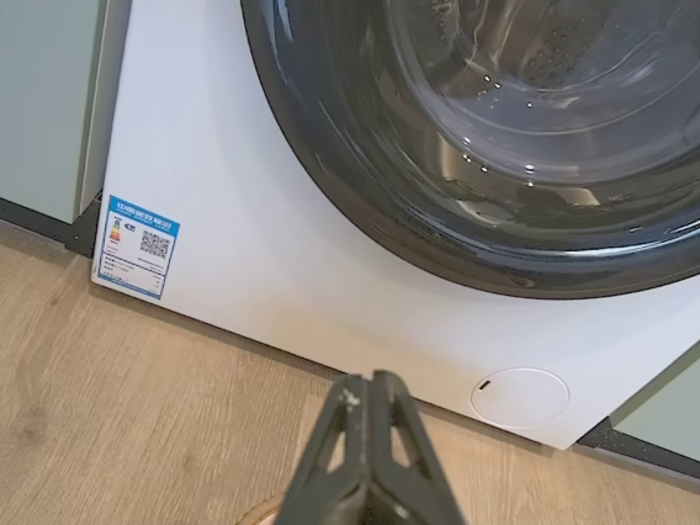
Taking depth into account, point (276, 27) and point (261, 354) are 387 millimeters apart.
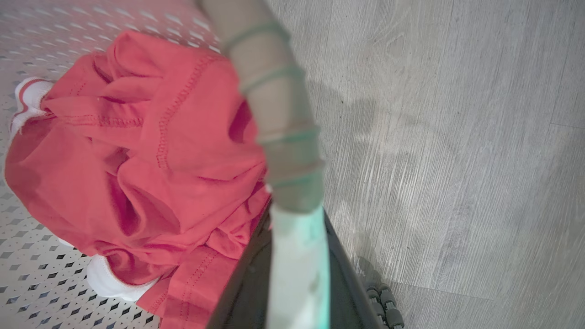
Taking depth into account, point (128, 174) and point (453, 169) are 451 millimeters apart.
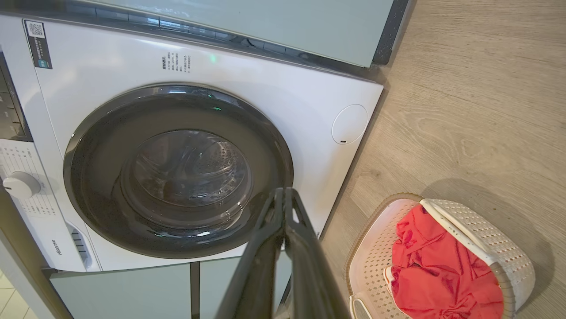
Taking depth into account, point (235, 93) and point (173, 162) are 223 millimeters apart.
